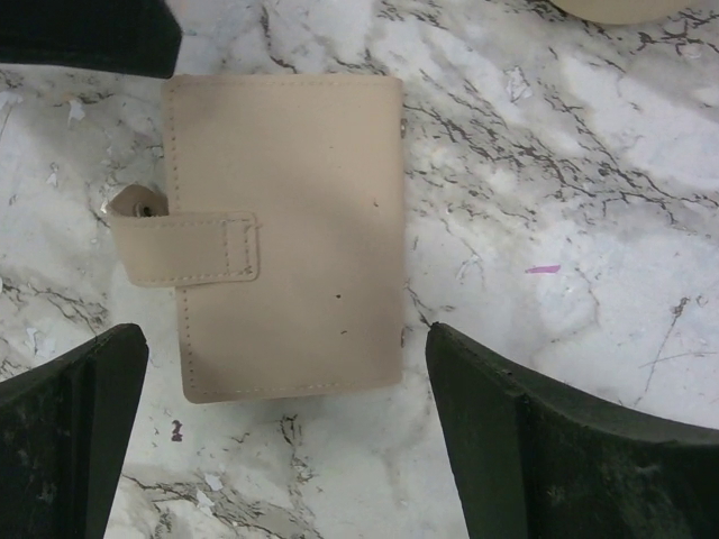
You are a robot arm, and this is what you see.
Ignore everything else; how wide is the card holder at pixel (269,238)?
Something like 9.2 cm.
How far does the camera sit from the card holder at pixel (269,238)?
15.8 cm.
